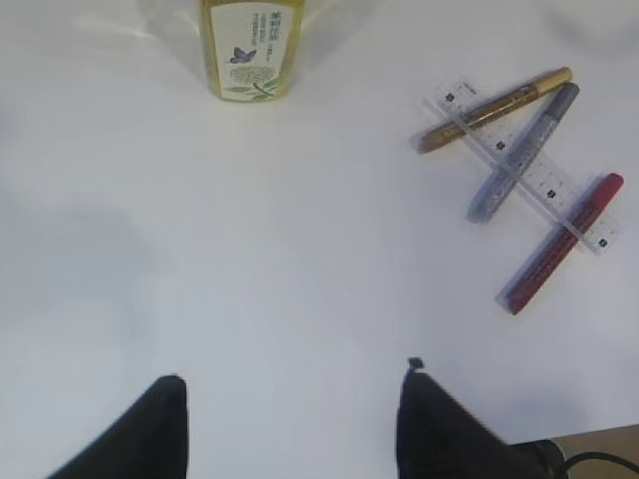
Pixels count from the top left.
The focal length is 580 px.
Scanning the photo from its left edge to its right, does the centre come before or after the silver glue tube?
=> before
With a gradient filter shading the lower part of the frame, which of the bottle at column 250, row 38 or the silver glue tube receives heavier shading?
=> the silver glue tube
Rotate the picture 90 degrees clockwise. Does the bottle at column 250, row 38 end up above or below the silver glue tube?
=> above
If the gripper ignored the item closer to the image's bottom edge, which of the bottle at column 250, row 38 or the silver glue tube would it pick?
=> the bottle
